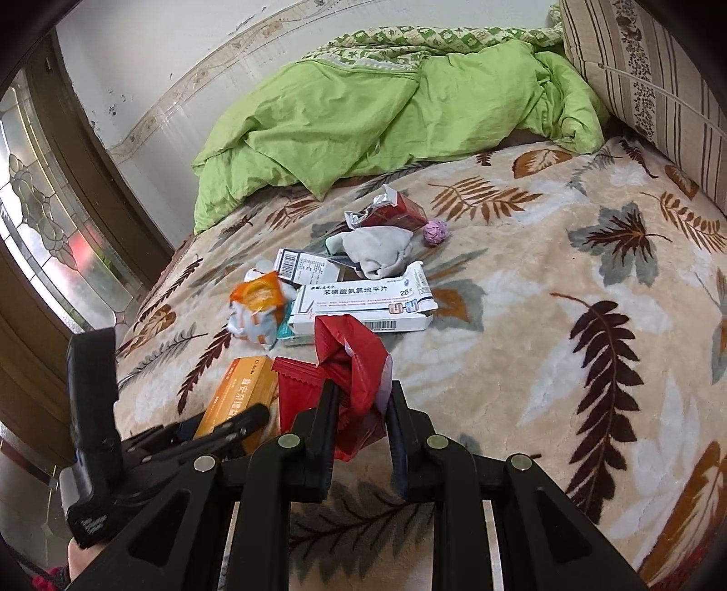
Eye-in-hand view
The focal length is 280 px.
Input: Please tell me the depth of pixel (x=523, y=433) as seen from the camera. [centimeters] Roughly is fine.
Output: About 14 centimeters from the camera.
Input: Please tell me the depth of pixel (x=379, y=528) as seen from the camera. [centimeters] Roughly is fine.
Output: About 13 centimeters from the camera.
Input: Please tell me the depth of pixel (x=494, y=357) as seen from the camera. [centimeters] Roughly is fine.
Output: About 18 centimeters from the camera.
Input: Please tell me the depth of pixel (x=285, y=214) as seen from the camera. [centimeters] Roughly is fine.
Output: About 52 centimeters from the camera.
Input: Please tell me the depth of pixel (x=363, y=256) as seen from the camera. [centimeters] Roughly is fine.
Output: About 26 centimeters from the camera.
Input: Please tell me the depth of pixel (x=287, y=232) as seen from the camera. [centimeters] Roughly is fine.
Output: About 46 centimeters from the camera.
